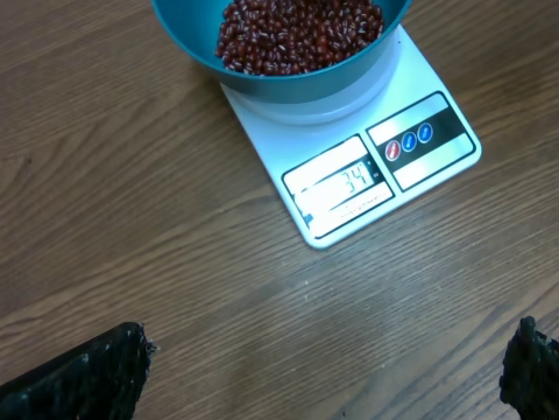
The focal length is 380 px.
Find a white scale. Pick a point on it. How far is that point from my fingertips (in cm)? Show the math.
Where the fingertips would meet: at (328, 345), depth ≈ 9.5 cm
White scale: at (358, 149), depth ≈ 28.5 cm
Ahead = object depth - fingertip depth = 28.5 - 9.5 = 19.0 cm
Right of the fingertips ≈ 2.0 cm
Down from the fingertips ≈ -8.0 cm
Straight-line distance = sqrt(ahead^2 + right^2 + down^2) = sqrt(19.0^2 + 2.0^2 + (-8.0)^2) = 20.7 cm
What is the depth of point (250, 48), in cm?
27.7
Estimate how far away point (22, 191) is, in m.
0.310
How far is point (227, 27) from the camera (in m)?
0.285
